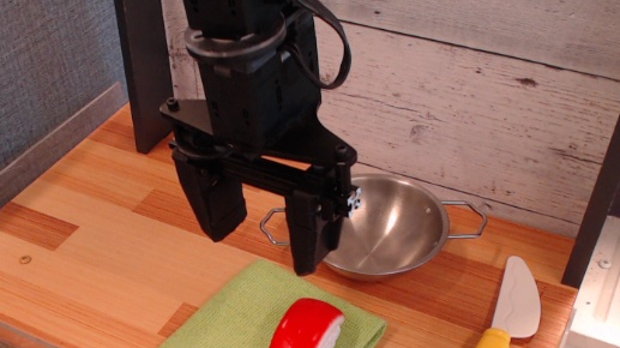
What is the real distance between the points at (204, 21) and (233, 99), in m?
0.03
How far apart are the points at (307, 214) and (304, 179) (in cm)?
1.5
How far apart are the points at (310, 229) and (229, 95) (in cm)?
6.5
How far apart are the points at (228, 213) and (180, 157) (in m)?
0.04
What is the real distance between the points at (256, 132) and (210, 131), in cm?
2.9
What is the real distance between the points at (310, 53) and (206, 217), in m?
0.09
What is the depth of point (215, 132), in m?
0.31
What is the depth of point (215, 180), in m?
0.35
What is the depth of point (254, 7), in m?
0.27
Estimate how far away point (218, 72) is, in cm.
28.7
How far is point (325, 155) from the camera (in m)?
0.29
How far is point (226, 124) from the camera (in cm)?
30.5
